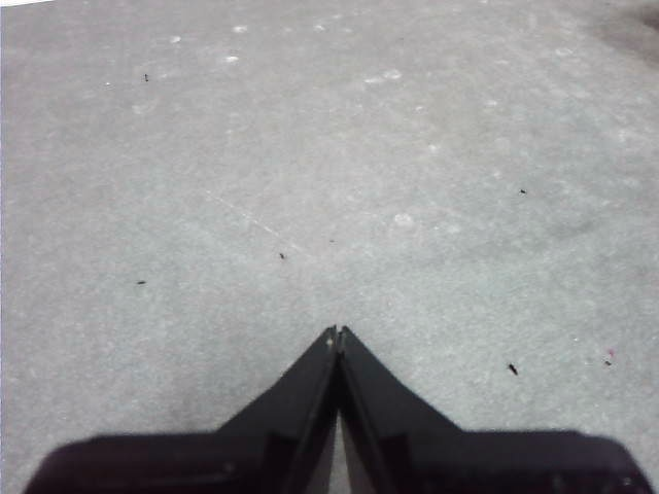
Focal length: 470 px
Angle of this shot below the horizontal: 45 degrees
